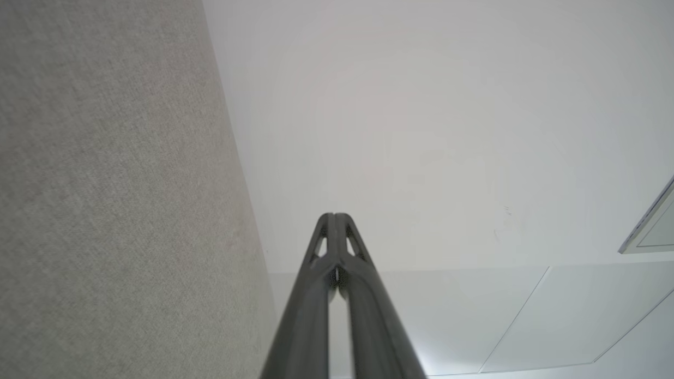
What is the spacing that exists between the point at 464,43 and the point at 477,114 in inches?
5.35

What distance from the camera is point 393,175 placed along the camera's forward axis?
596 millimetres

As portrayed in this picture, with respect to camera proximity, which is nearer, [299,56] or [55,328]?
[55,328]

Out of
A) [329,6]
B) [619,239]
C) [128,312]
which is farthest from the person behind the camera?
[619,239]

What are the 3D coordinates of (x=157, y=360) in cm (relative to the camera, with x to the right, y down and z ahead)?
(-12.9, 12.4, 18.9)

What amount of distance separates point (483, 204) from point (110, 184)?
0.671 metres

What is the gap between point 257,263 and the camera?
379mm

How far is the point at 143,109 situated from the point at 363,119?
1.324 ft

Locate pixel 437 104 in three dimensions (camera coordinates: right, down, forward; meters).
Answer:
(0.195, -0.164, 0.508)

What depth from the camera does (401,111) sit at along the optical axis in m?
0.517

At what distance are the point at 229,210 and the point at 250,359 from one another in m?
0.195

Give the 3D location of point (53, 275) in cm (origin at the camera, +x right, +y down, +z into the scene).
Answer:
(-14.0, 4.3, 12.6)

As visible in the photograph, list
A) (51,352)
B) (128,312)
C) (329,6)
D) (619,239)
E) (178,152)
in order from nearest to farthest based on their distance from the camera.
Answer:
(51,352) → (128,312) → (178,152) → (329,6) → (619,239)

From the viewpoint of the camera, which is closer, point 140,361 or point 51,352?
point 51,352

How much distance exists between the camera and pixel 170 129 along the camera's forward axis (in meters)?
0.210

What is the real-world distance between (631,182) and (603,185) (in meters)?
0.068

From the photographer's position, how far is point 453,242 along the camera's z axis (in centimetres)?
69.8

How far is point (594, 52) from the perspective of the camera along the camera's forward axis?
1.370 feet

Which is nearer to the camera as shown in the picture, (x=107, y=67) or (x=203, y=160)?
(x=107, y=67)

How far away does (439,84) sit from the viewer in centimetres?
48.8

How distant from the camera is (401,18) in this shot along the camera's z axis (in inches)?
17.17

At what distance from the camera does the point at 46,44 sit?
0.120 m

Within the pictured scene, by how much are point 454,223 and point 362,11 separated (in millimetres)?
514
